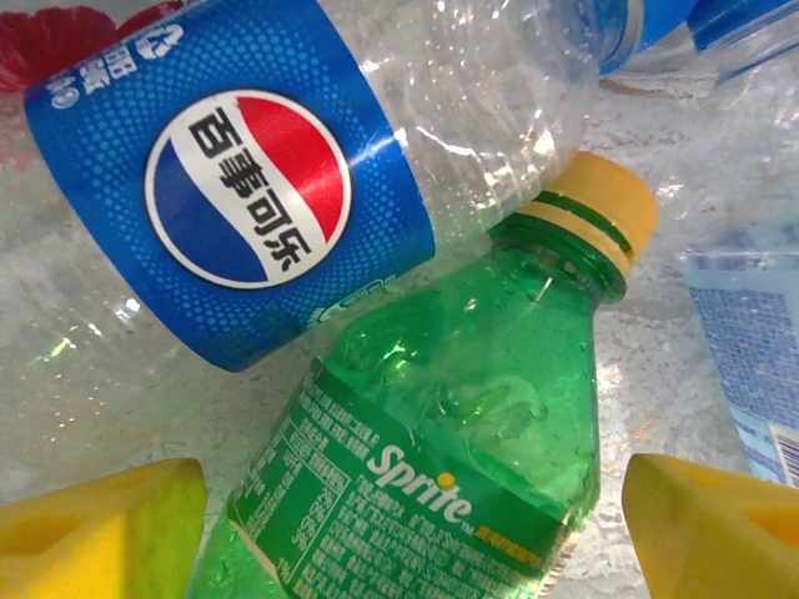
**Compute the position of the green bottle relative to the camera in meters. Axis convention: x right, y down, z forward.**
(0.003, 0.025, 0.073)

